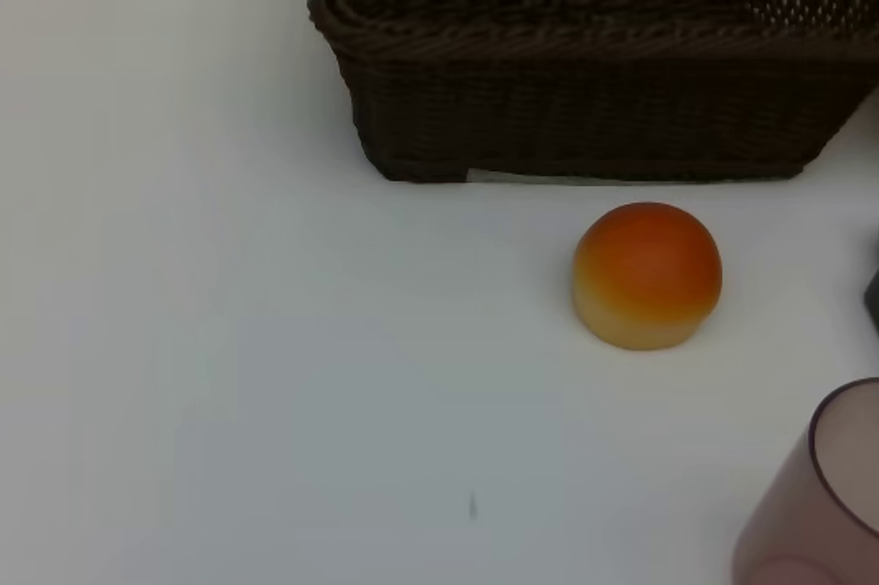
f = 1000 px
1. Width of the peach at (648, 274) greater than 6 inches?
no
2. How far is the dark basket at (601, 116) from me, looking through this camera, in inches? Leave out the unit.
18.7
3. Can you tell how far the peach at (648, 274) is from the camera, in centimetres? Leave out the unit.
44.0
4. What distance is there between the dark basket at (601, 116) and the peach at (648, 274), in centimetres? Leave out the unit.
8.8
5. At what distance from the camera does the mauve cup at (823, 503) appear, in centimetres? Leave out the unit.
30.7
